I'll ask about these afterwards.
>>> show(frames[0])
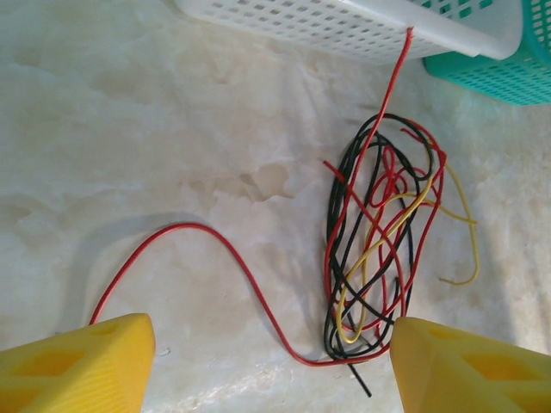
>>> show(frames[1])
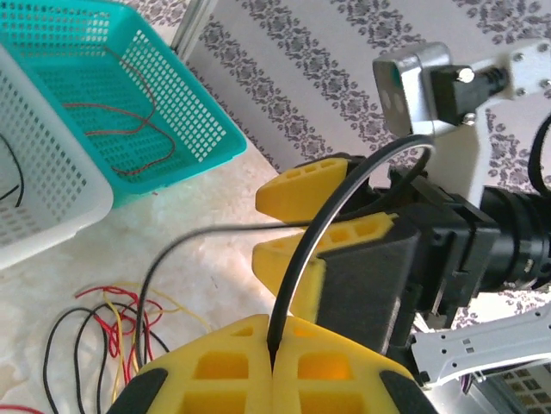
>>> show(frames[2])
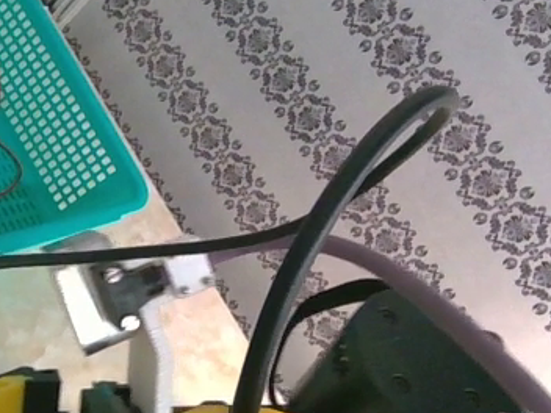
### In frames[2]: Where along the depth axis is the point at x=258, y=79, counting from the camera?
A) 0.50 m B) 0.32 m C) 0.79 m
C) 0.79 m

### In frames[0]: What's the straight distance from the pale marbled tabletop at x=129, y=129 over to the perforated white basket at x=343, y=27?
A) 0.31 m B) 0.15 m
B) 0.15 m

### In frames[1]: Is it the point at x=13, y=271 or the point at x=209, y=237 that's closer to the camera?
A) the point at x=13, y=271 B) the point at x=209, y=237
A) the point at x=13, y=271

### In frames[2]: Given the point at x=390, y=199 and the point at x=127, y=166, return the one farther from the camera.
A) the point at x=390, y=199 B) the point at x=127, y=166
A) the point at x=390, y=199

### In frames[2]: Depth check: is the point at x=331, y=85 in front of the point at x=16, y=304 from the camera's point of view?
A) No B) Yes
A) No

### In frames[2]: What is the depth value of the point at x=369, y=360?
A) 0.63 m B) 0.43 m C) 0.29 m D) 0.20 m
D) 0.20 m

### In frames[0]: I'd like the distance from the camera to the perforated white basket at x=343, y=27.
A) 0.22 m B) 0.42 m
A) 0.22 m

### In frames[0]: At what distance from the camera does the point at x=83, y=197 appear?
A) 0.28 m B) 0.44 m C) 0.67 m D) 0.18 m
D) 0.18 m

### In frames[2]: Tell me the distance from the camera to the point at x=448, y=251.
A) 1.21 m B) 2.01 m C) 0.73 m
C) 0.73 m

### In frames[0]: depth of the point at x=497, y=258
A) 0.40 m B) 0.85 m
A) 0.40 m

